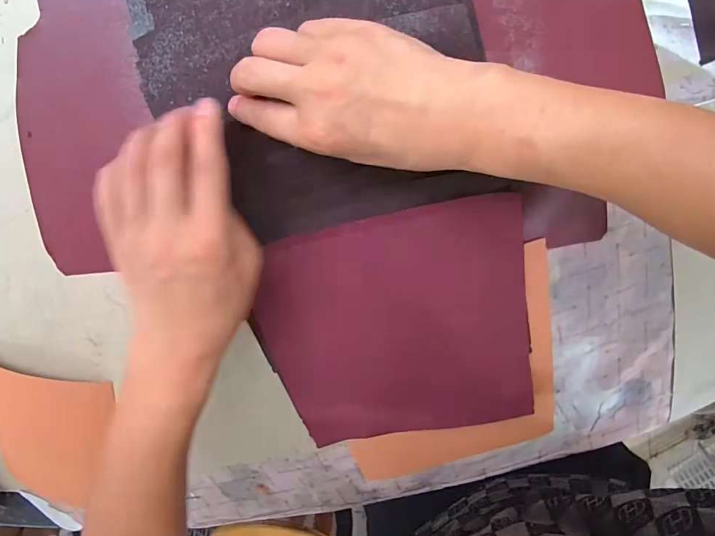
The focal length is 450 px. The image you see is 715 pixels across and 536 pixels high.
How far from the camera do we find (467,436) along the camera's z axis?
0.517m

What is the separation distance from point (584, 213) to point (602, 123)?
0.146 m

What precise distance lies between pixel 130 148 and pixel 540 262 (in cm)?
31.5

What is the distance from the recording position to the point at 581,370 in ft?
1.316

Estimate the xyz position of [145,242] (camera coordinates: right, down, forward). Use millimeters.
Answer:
(-124, -18, 243)

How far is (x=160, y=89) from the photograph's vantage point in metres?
0.274

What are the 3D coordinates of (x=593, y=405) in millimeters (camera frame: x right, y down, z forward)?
(253, 142, 418)

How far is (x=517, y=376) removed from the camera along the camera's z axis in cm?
37.5

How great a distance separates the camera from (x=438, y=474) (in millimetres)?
463

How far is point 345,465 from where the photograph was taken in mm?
448

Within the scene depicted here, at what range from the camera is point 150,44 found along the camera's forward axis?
260 millimetres

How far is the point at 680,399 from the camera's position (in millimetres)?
429

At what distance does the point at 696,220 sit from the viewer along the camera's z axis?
0.598ft

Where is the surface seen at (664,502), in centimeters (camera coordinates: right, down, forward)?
(17.3, 12.6, 18.3)

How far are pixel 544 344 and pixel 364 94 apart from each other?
0.284 metres
